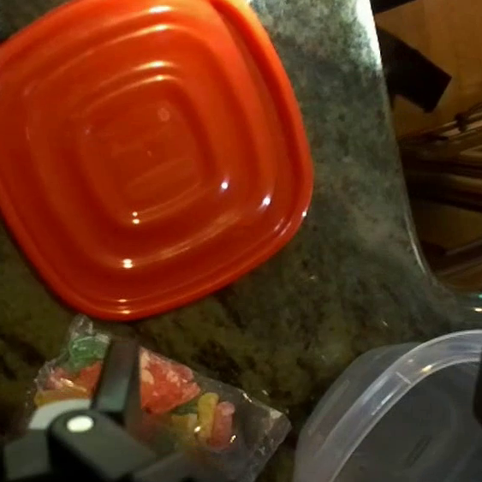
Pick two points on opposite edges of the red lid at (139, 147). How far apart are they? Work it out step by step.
Actual span ≈ 15.7 cm
Endpoints: (2, 212), (287, 78)
Apparent span = √((287 − 2)² + (212 − 78)²) = 315 px
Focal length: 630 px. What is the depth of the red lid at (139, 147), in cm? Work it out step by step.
Distance from the camera = focal length × actual span / apparent span = 630 × 15.7 / 315 = 31.4 cm
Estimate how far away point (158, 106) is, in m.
0.314
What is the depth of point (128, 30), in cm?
30.0
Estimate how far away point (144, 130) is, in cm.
31.7
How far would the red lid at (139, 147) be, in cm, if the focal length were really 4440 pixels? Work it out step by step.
Distance from the camera = focal length × actual span / apparent span = 4440 × 15.7 / 315 = 221.3 cm
